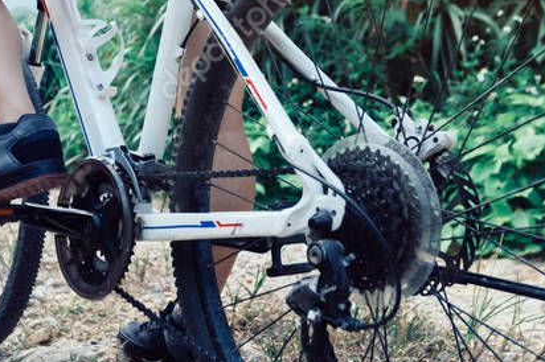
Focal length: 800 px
Point column 396, row 190 is at a depth of eighty-one centimetres.
Relative to the camera, the white bicycle frame sits at a depth of one hundred nine centimetres.
Point column 234, row 36 is at a depth of ninety-three centimetres.
When point column 310, row 297 and point column 191, row 155 are compared by camera distance, the farther is point column 191, row 155.
The segment joining point column 234, row 36 and the white bicycle frame located at column 164, row 82 has a length of eighteen centimetres.
In the real scene, point column 191, row 155 and point column 310, row 297 are separated by twenty-six centimetres, point to point.
